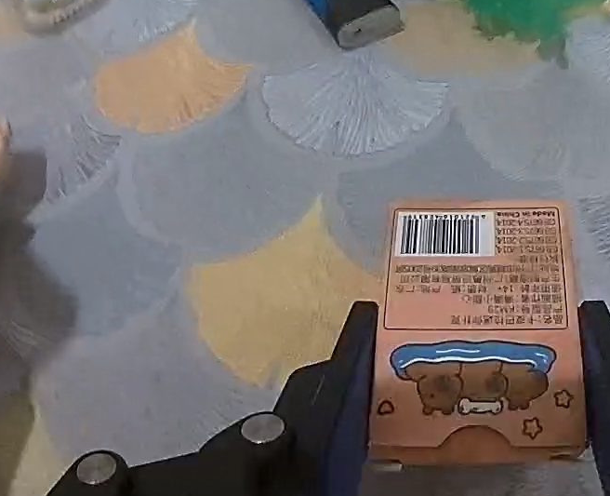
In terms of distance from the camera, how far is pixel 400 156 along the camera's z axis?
15.4 cm

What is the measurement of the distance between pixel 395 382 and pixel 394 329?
0.035ft

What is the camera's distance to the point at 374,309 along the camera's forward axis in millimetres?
115

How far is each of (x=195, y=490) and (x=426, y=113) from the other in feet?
0.404

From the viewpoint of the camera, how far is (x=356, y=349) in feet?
0.341

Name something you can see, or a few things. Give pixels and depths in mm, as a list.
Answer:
- pink carton (478,331): 104 mm

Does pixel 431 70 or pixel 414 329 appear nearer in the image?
pixel 414 329

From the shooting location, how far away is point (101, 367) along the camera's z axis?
14.0 centimetres

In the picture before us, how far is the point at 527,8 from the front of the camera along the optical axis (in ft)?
0.529

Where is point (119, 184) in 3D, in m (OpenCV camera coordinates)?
(-0.057, -0.017, 0.166)

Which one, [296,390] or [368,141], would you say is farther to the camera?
[368,141]

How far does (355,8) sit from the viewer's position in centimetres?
17.1

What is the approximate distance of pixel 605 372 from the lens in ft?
0.276

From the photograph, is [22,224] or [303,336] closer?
[303,336]

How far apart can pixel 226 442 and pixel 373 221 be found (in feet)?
0.260

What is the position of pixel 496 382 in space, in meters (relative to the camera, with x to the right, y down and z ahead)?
(0.033, 0.025, 0.098)

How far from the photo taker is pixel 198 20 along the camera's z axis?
19.5 cm

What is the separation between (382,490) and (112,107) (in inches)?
5.58
